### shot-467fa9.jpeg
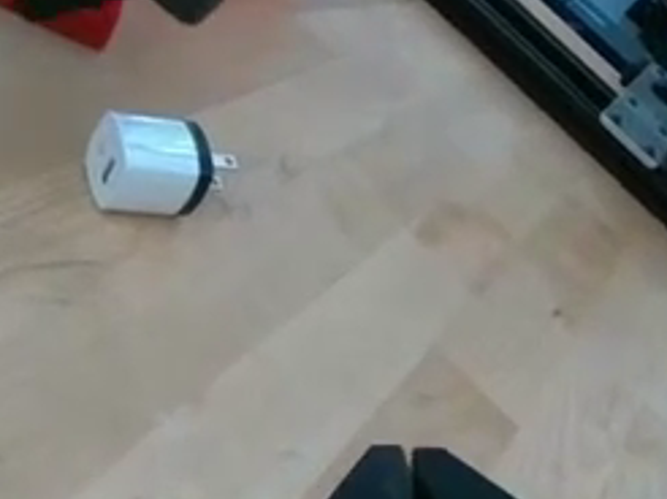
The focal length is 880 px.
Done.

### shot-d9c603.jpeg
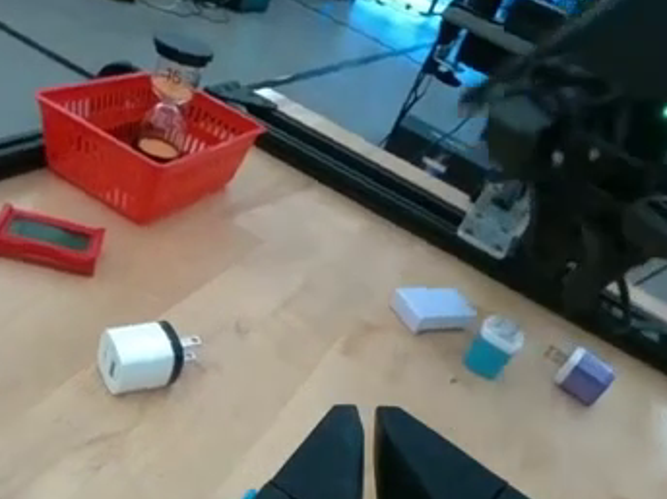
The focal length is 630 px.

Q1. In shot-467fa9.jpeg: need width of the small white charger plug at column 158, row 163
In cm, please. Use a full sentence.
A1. Side to side, the width of the small white charger plug at column 158, row 163 is about 4.7 centimetres.

